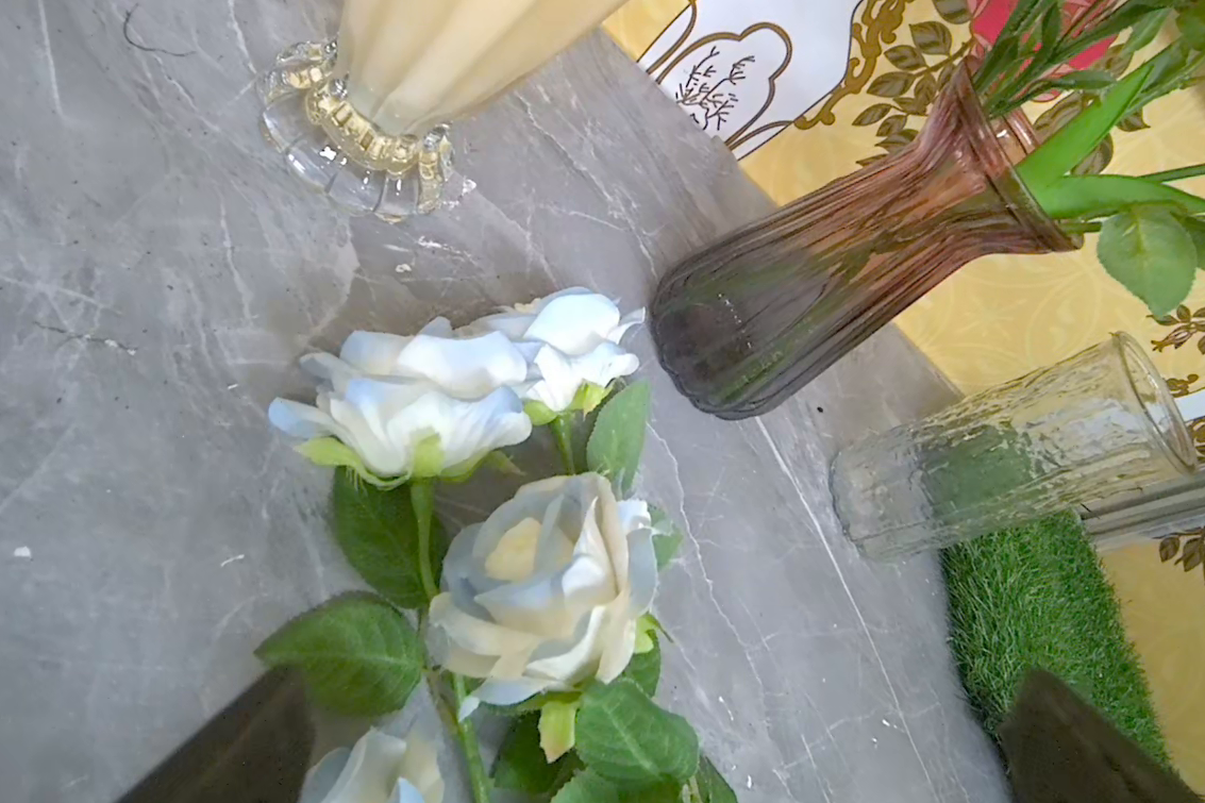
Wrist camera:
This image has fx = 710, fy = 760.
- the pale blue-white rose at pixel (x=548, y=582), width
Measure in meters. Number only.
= 0.075
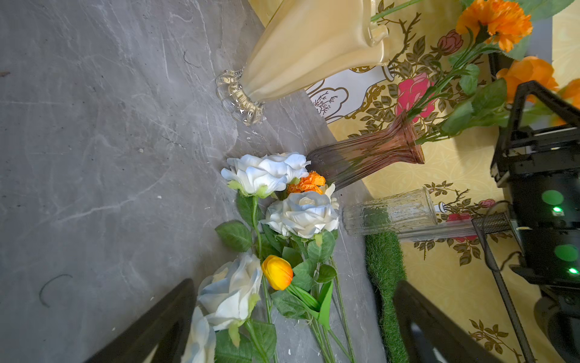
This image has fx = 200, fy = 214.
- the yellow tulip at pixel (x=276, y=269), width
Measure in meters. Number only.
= 0.033
